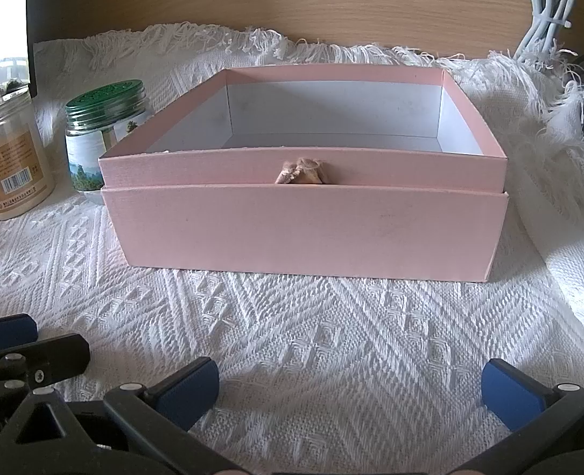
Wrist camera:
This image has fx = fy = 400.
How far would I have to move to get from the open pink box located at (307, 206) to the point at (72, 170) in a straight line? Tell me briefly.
Approximately 21.0 centimetres.
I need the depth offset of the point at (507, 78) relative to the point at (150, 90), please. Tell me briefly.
-8.8 centimetres, approximately.
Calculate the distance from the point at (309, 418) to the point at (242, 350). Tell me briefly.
approx 4.4 centimetres
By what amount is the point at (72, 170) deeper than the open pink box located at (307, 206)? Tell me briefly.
10.1 centimetres, approximately.
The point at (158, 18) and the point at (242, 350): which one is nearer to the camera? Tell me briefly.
The point at (242, 350), by the look of it.
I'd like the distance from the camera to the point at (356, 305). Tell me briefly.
Approximately 18.1 centimetres.
